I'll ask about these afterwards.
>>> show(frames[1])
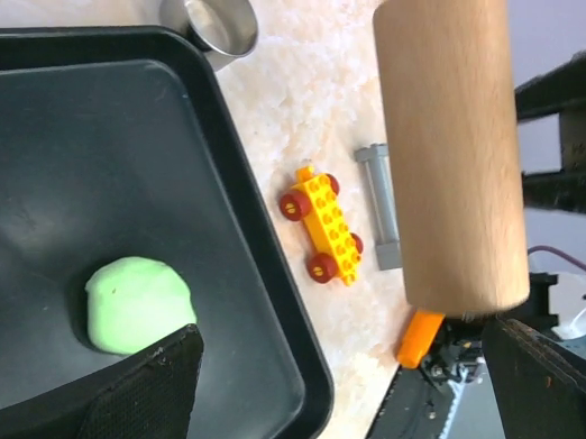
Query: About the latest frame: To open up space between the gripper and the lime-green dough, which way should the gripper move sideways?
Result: Right.
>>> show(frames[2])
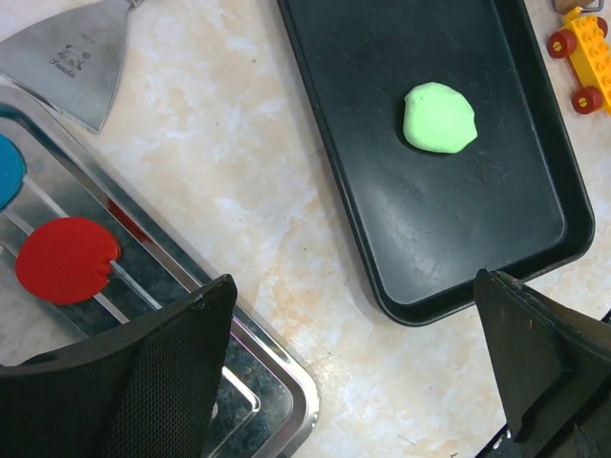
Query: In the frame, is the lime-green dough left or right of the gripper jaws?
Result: Right.
